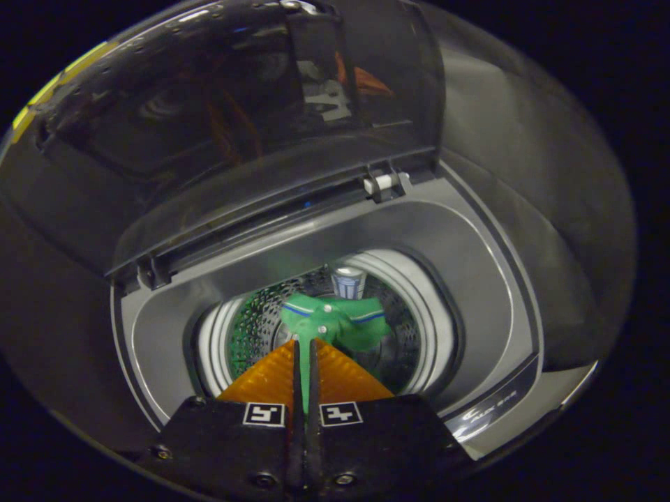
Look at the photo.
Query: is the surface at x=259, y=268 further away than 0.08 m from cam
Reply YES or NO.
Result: YES
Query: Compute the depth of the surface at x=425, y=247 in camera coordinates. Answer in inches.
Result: 8.1 in
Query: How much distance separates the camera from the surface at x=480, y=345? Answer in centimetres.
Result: 13.6 cm
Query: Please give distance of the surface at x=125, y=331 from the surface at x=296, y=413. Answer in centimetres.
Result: 21.2 cm
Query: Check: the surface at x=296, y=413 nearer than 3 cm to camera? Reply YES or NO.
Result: NO
